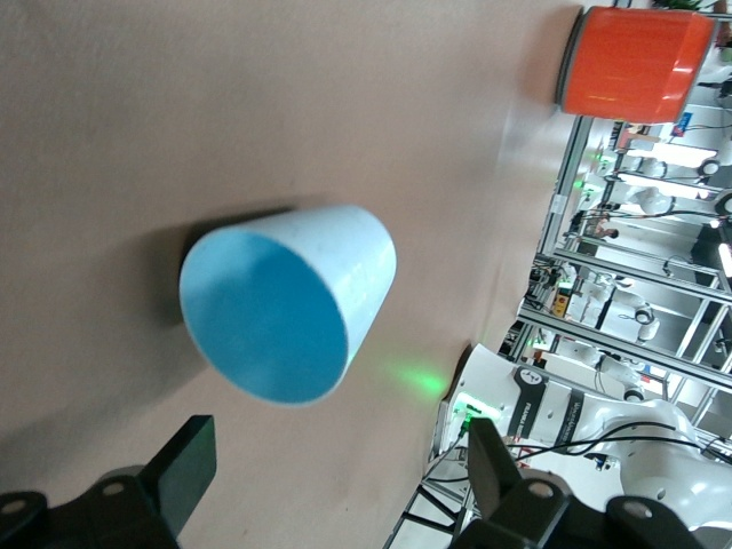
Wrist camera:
Q: hand lined up w/ the light-blue cup to within 0.03 m?
A: no
